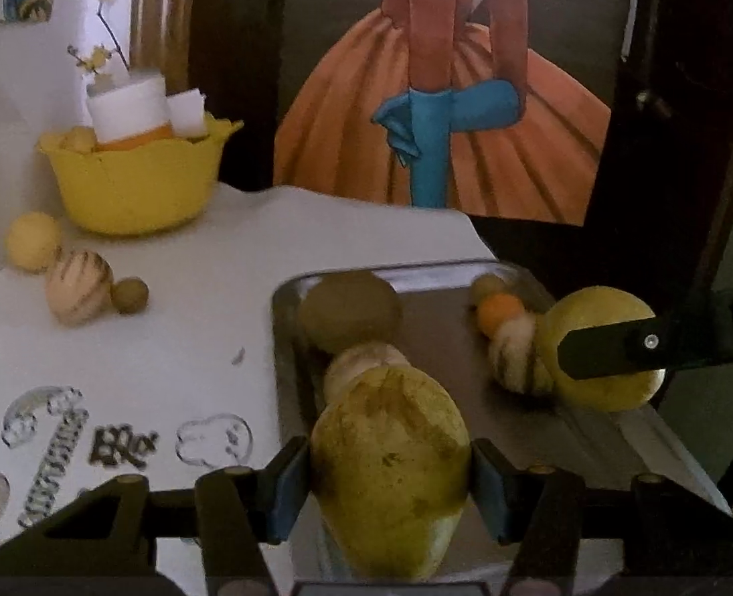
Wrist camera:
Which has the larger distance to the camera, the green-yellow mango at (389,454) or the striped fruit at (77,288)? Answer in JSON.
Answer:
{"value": "striped fruit"}
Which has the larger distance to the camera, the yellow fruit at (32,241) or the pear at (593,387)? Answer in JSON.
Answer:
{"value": "yellow fruit"}
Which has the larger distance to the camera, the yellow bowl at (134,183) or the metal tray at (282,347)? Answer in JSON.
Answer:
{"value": "yellow bowl"}
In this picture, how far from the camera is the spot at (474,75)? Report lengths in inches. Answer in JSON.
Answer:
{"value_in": 29.8}
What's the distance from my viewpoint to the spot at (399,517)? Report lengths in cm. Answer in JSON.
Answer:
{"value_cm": 11.7}
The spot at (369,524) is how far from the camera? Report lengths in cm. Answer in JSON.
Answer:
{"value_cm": 11.9}
